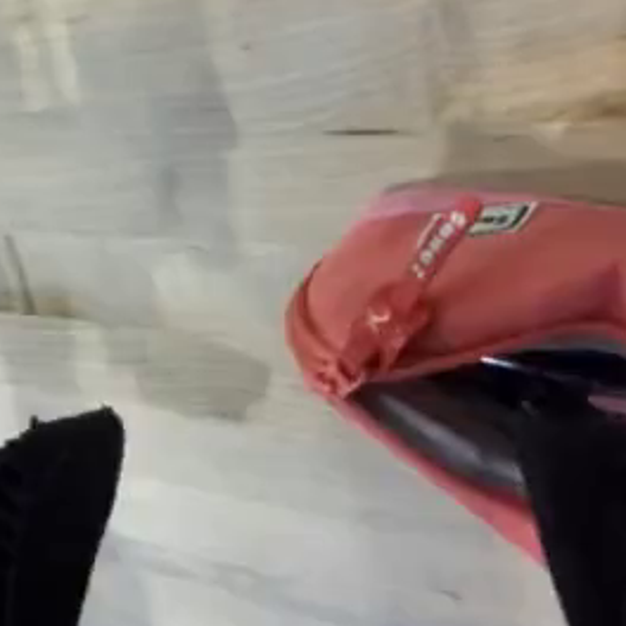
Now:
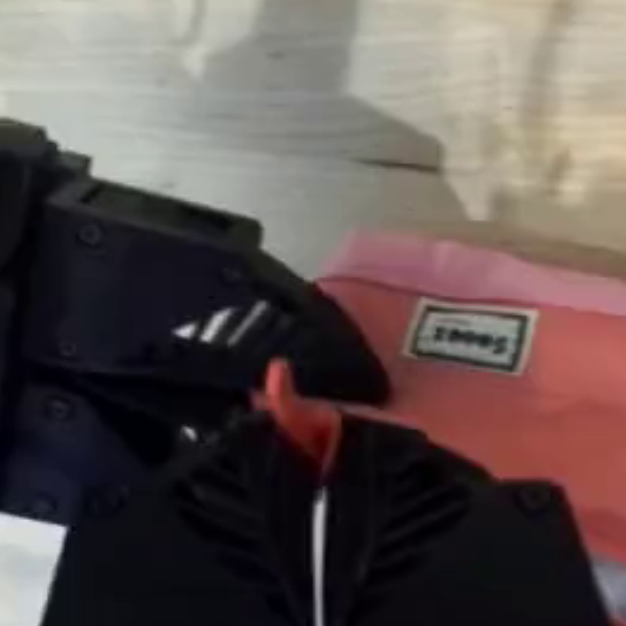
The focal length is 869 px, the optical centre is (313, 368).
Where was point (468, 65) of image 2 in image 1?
[407, 33]
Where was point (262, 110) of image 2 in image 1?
[241, 98]
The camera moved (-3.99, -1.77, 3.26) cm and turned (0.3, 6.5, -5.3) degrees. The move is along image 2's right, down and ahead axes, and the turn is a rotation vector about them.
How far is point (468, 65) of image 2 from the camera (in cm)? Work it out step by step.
In image 1: (407, 33)
Lens distortion: small
With the camera's turn undone = (407, 33) rotated by (-0.3, -6.5, 5.3) degrees = (338, 46)
Parallax in x = 338 - 468 = -130 px
Pixels from centre = 338 - 313 = 25 px
Depth = (focal length · move right - pixels from centre · move ahead) / parallax = (869 · (-3.99) - 25 · 3.26) / (-130) = (-3467.31 - 81.5) / (-130) = -3548.81 / (-130) = 27.3 cm
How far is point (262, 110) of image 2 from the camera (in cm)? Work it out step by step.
In image 1: (241, 98)
Lens distortion: small
With the camera's turn undone = (241, 98) rotated by (-0.3, -6.5, 5.3) degrees = (166, 89)
Parallax in x = 166 - 262 = -96 px
Pixels from centre = 166 - 313 = -147 px
Depth = (focal length · move right - pixels from centre · move ahead) / parallax = (869 · (-3.99) - (-147) · 3.26) / (-96) = (-3467.31 - (-479.22)) / (-96) = -2988.09 / (-96) = 31.1 cm
